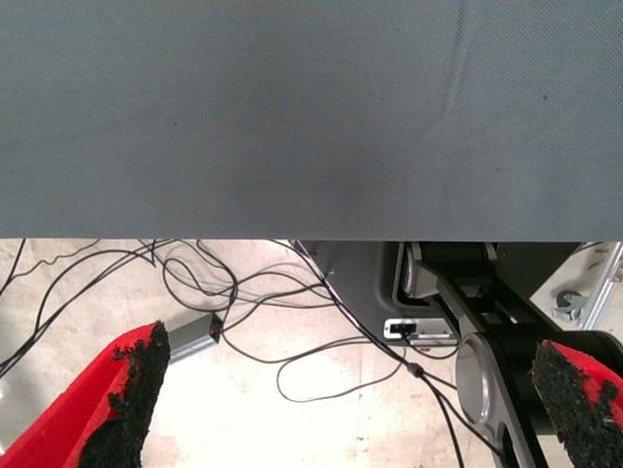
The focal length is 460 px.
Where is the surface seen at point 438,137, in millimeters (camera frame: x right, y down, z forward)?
(60, -46, 220)

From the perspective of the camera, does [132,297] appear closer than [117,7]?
No

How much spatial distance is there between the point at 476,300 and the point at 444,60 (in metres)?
0.69

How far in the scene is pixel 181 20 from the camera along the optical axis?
0.19m

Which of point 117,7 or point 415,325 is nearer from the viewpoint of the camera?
point 117,7

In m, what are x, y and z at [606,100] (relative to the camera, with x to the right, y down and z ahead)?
(0.136, -0.061, 0.211)

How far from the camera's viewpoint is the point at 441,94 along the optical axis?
0.21 m

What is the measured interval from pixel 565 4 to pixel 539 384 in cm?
16.6

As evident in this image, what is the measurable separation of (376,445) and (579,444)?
179.2 centimetres

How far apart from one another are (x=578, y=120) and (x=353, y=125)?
10.6 centimetres

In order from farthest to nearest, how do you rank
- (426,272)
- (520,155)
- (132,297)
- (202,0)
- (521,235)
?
(132,297) → (426,272) → (521,235) → (520,155) → (202,0)

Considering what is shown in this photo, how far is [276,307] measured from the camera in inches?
52.51

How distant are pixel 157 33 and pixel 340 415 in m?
1.59

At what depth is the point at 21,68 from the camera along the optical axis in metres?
0.20

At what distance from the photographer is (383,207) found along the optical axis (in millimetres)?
239

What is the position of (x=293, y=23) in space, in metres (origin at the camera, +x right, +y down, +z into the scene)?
(-0.008, -0.087, 0.191)

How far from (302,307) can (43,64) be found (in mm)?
1177

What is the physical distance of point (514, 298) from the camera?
73.4 cm

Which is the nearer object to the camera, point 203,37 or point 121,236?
point 203,37

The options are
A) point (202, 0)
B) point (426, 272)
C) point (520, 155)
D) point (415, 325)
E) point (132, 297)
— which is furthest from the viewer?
point (132, 297)

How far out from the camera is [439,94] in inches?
8.21

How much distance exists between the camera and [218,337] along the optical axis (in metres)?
1.32

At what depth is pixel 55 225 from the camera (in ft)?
0.79
